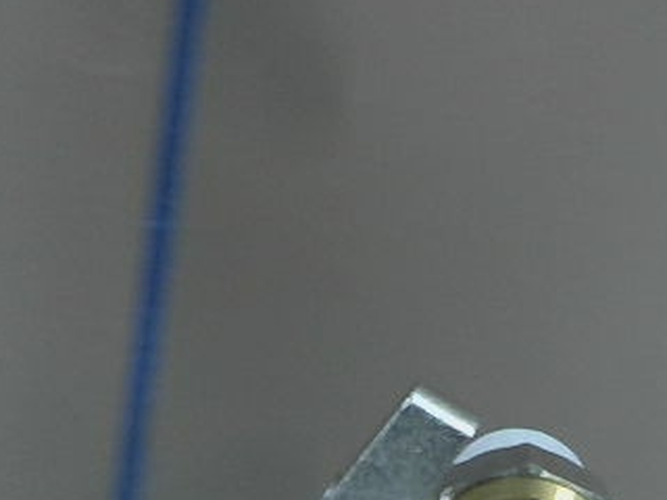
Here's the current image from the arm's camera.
**Work out how far the spot at [547, 259] is from the camera's viewpoint.
A) 667 millimetres
B) 350 millimetres**
B) 350 millimetres

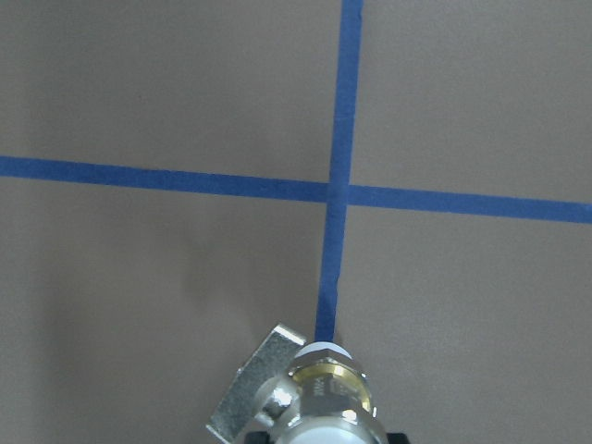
**Work out how far the spot at [29, 51] is from the camera's viewpoint.
A) 321 millimetres
B) 204 millimetres**
B) 204 millimetres

